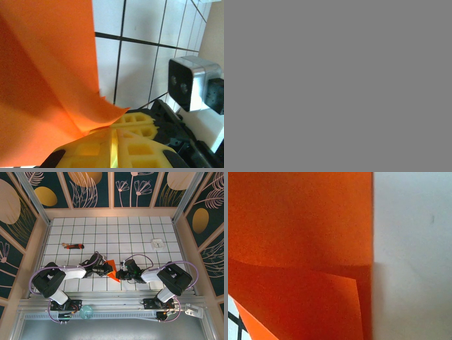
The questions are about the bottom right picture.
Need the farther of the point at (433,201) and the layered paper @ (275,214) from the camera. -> The more distant is the layered paper @ (275,214).
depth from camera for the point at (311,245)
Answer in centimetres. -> It's about 9.0 cm away.
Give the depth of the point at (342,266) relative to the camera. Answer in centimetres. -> It's about 8.4 cm away.
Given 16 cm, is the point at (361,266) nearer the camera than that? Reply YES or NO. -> YES
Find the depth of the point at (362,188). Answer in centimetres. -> Roughly 7.9 cm from the viewpoint.
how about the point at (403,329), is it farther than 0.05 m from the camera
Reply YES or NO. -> YES
